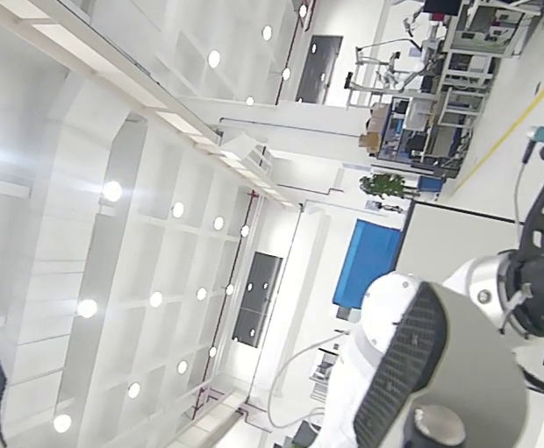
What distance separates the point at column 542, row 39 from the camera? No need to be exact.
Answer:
4.7 meters
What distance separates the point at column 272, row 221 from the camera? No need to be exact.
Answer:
8.9 meters
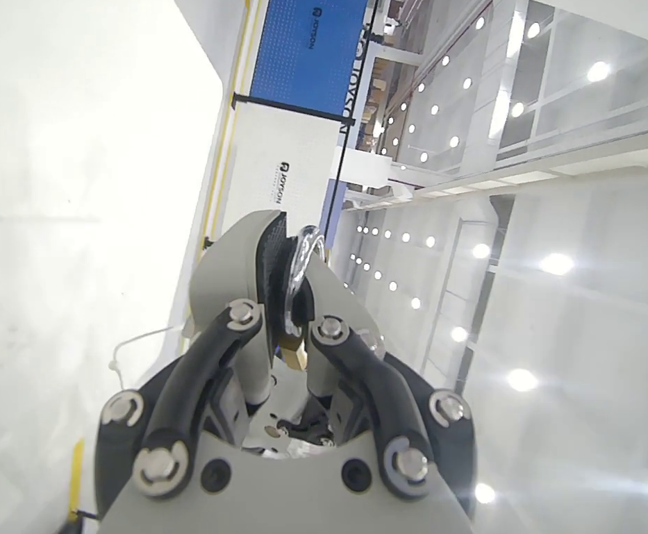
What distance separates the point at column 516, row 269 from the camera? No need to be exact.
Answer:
9.0 meters
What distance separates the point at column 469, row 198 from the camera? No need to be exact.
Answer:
9.9 meters
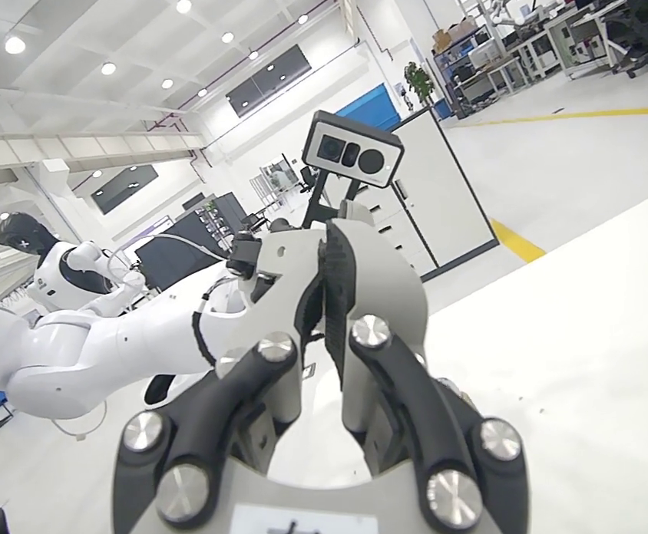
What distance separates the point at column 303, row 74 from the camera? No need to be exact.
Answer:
6.3 meters
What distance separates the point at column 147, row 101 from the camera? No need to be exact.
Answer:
6.4 meters
